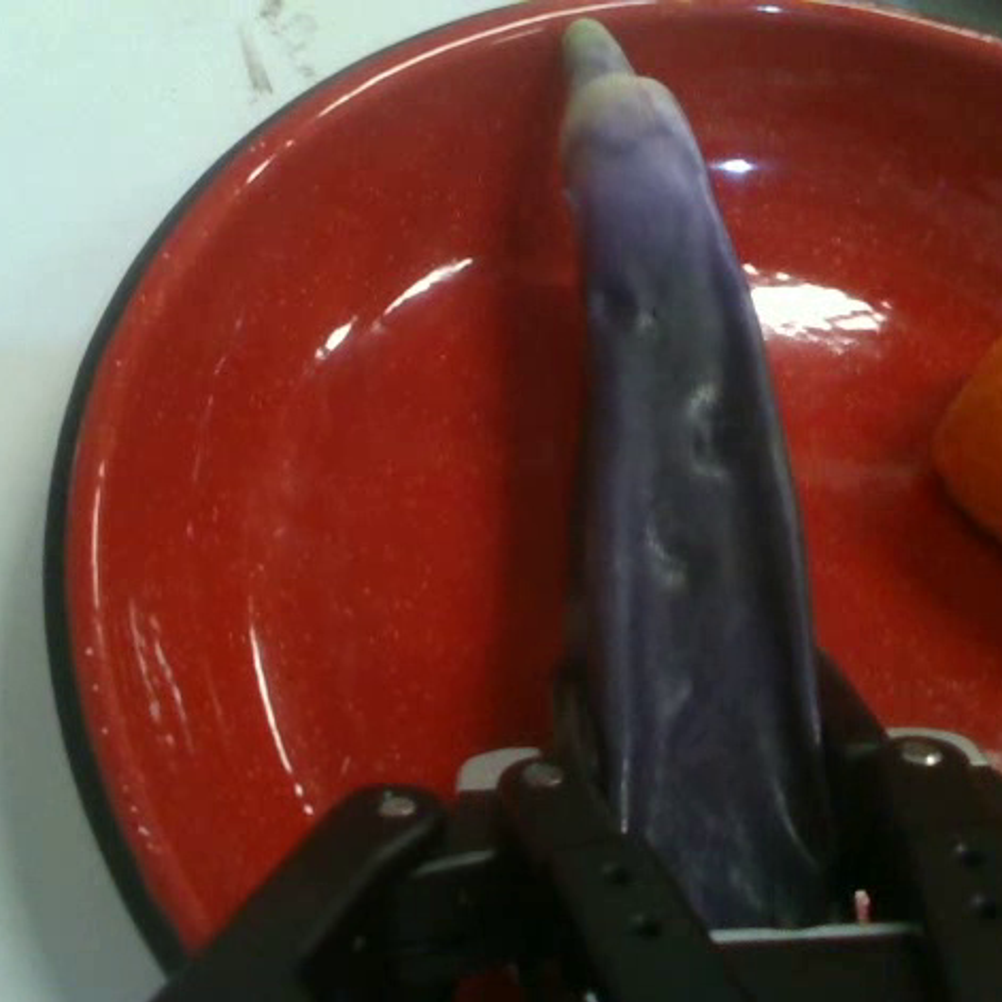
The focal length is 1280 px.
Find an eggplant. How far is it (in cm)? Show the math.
Pixel: (690, 511)
Edge pixels: (586, 481), (786, 465)
Span in pixels = √((786 - 586)² + (481 - 465)²) = 201 px
Actual span ≈ 3.0 cm
Distance = focal length × actual span / span in pixels = 1280 × 3.0 / 201 = 19.1 cm
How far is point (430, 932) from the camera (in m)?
0.133
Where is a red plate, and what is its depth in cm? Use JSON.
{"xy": [284, 575], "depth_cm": 22.2}
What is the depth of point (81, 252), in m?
0.259
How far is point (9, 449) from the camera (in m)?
0.234
